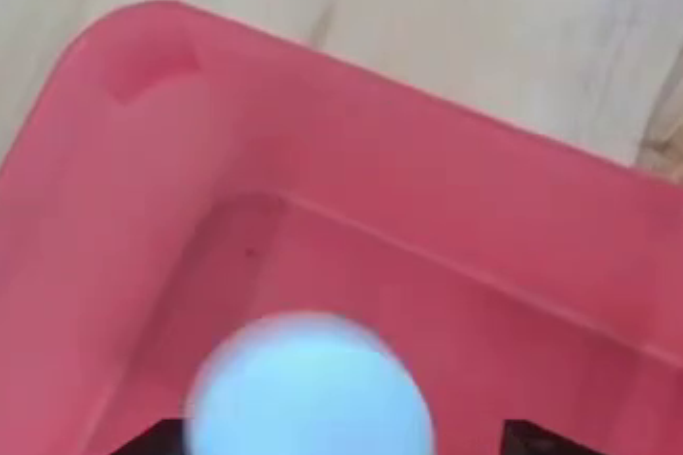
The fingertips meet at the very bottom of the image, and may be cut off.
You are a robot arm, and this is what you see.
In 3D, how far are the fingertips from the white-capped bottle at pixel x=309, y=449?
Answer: 1.4 cm
